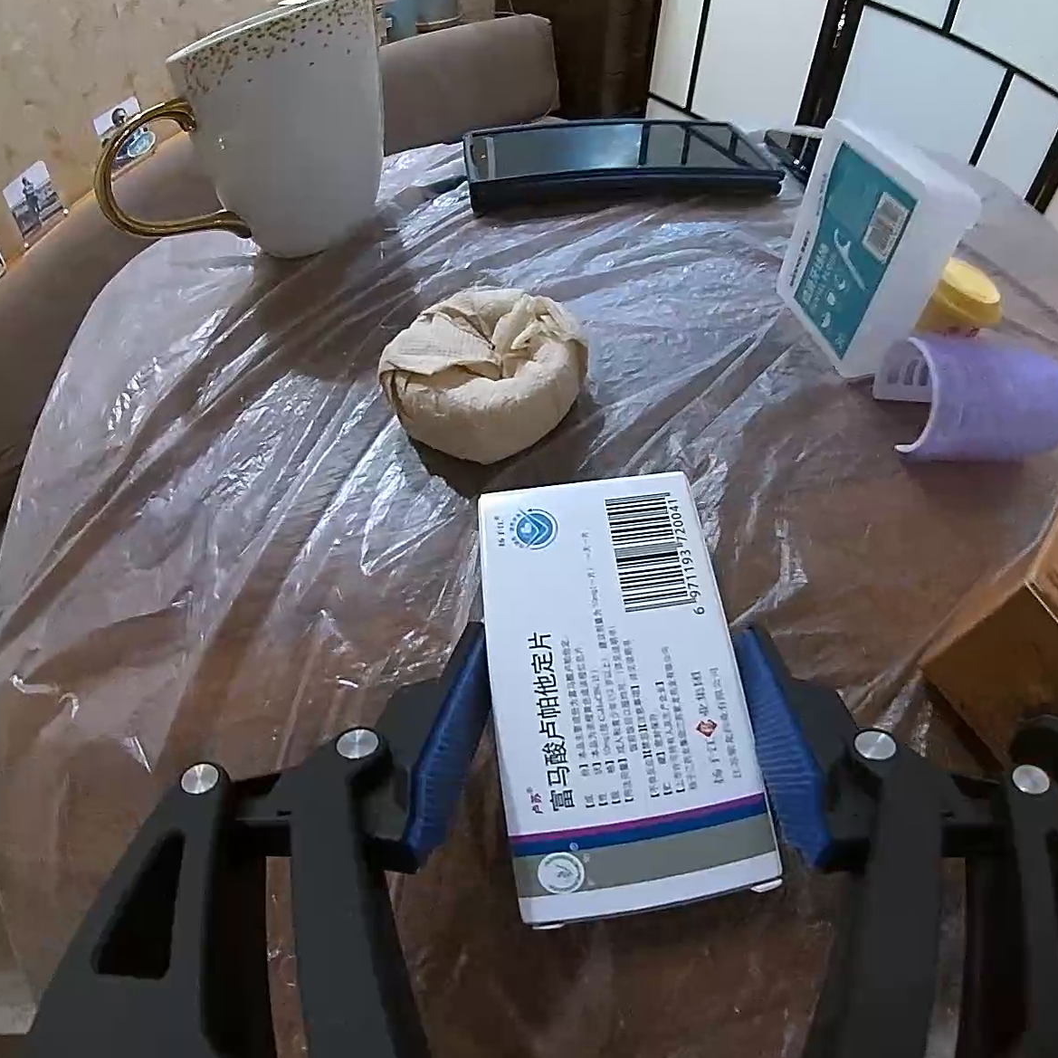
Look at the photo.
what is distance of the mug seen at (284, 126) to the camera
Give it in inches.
roughly 5.6 inches
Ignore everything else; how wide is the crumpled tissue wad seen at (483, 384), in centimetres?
roughly 5.4 centimetres
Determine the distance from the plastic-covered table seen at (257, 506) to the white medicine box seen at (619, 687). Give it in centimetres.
roughly 11.4 centimetres
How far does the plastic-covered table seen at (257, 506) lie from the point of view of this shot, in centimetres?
roughly 13.7 centimetres
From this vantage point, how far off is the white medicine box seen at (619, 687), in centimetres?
roughly 10.2 centimetres
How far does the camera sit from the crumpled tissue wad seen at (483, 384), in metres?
roughly 0.136 metres
